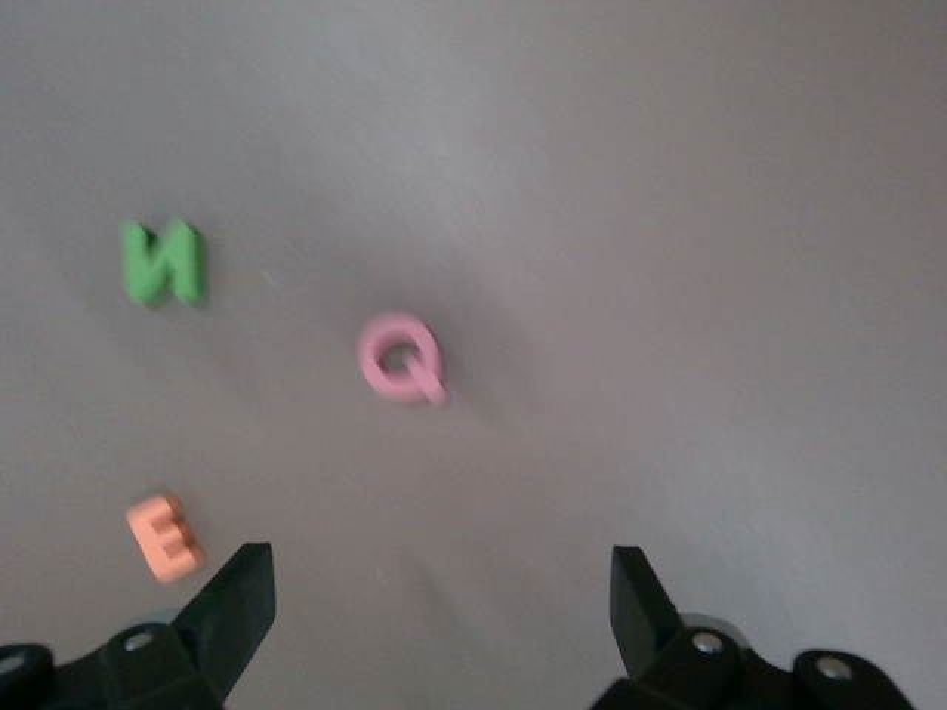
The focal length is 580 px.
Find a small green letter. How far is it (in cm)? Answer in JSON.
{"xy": [163, 262], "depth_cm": 23.8}
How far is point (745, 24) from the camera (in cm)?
22.3
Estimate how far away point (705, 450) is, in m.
0.234
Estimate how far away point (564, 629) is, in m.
0.243
